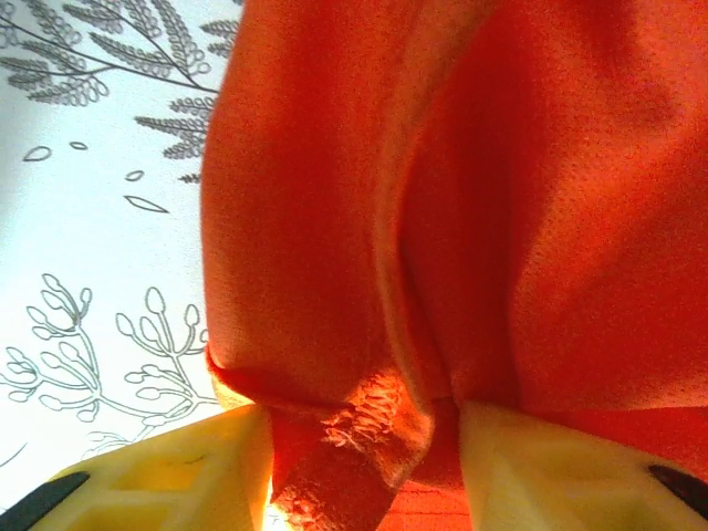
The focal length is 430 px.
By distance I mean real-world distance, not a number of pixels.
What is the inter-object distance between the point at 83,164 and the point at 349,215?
56 mm

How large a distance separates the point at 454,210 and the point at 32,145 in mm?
87

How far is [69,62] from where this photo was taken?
3.30 inches

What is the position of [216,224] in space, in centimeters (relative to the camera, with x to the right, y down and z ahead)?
(-2.8, -0.8, 8.6)

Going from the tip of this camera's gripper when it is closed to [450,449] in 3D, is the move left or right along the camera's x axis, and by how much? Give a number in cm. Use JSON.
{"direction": "right", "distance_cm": 1.9}

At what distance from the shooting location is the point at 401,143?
3.28 inches

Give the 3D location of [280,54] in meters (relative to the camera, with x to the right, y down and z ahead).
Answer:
(-0.014, -0.039, 0.080)

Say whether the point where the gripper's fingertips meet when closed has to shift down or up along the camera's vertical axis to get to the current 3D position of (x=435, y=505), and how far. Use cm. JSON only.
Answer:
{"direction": "down", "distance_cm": 2.2}

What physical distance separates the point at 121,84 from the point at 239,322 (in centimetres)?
5.3

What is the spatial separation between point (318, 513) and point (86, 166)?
8.7 centimetres

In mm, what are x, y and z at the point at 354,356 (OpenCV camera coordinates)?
(-1, 19, 90)

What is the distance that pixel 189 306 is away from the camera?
0.10 metres

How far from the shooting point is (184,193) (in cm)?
8.9

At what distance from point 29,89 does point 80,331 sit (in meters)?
0.05

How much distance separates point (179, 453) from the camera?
0.07 metres

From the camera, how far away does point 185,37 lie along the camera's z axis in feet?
0.27

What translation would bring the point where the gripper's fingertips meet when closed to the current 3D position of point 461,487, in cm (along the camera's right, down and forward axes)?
(2.1, 1.5, 0.2)

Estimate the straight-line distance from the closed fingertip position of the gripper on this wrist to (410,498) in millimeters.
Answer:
24

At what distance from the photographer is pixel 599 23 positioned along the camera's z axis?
7.8 centimetres

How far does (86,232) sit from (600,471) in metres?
0.11

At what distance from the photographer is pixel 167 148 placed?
0.09 meters

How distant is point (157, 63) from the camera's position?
0.08m
